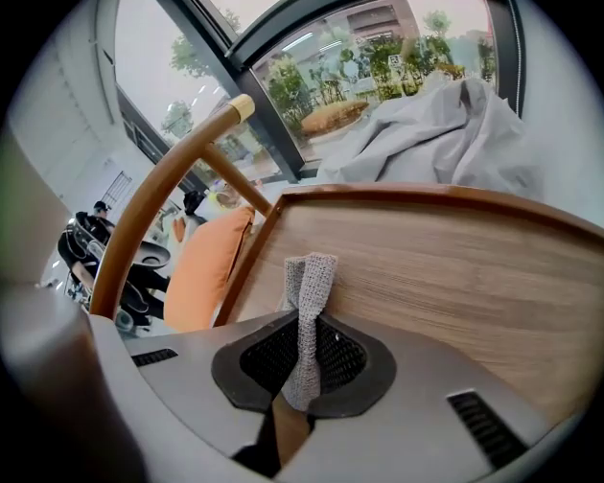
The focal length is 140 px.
Q: How do pixel x=360, y=191 and the small grey knitted cloth near x=308, y=283 compare, which is closer to the camera?
A: the small grey knitted cloth near x=308, y=283
Q: At what distance from the camera does pixel x=216, y=302 appear?
A: 14.0 inches
Q: Which is closer: pixel x=204, y=176, pixel x=334, y=260?
A: pixel x=334, y=260
